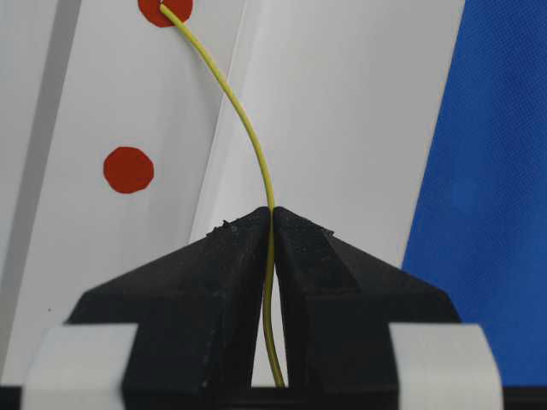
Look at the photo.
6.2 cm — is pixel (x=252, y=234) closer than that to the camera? No
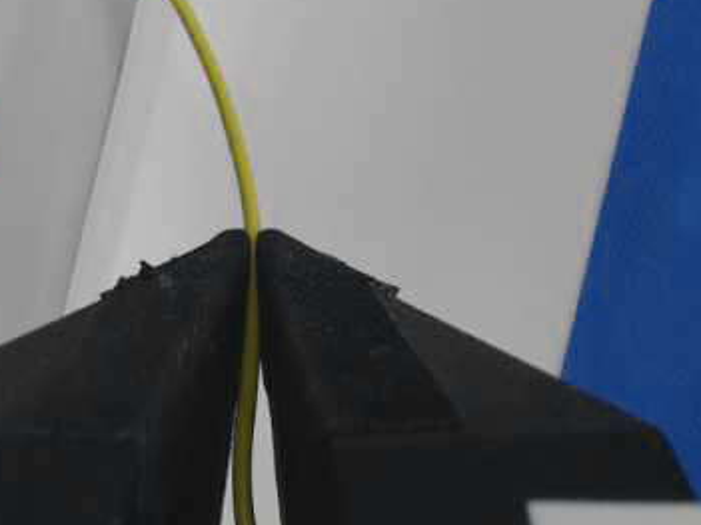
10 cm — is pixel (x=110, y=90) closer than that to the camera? No
